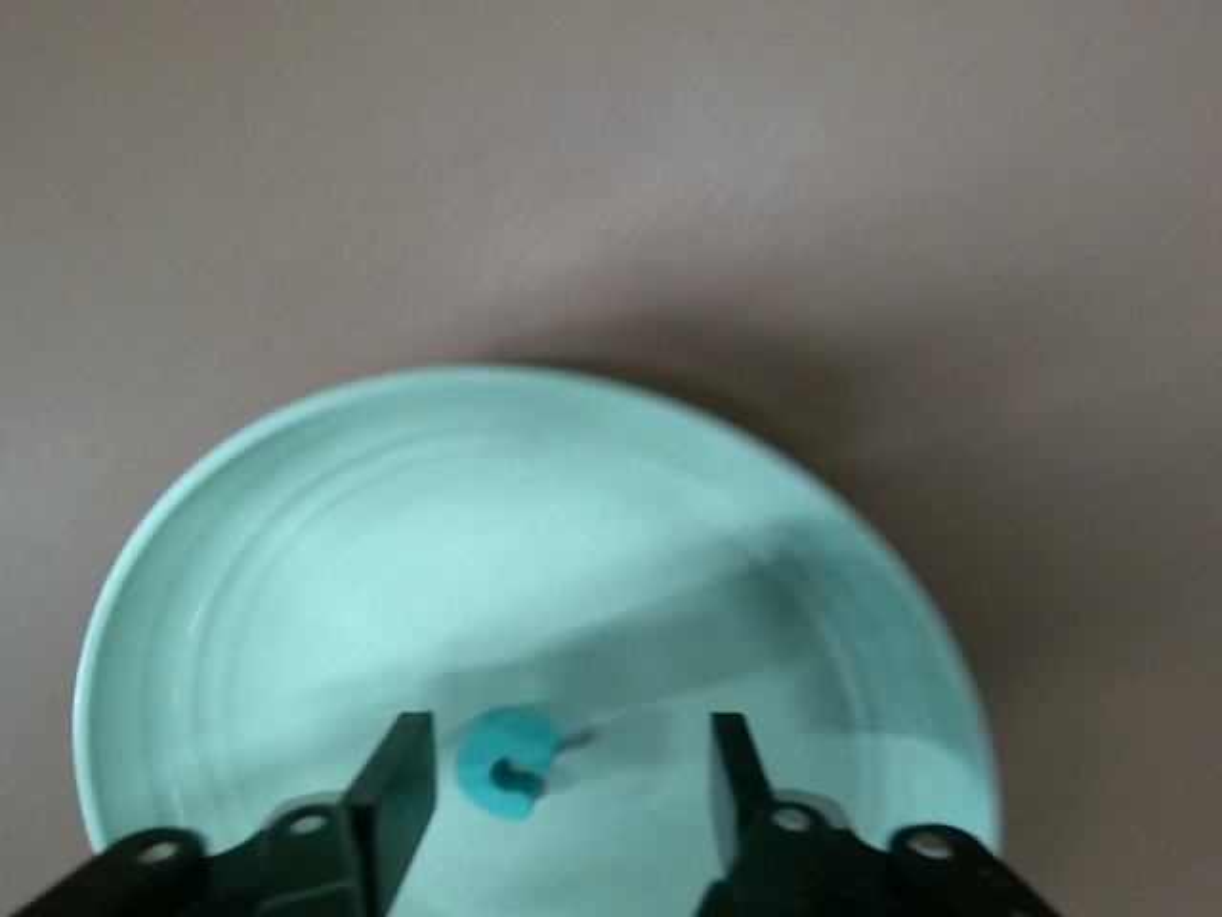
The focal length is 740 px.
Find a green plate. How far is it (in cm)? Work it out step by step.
Position in the image: (455, 543)
Opposite edges: (86, 641), (951, 641)
Size in the image = 951 - 86 = 865 px
True size: about 17.4 cm
Depth = focal length * true size / size in the image = 740 * 17.4 / 865 = 14.9 cm
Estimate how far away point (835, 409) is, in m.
0.152
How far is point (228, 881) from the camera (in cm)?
10.6
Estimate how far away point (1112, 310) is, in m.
0.141
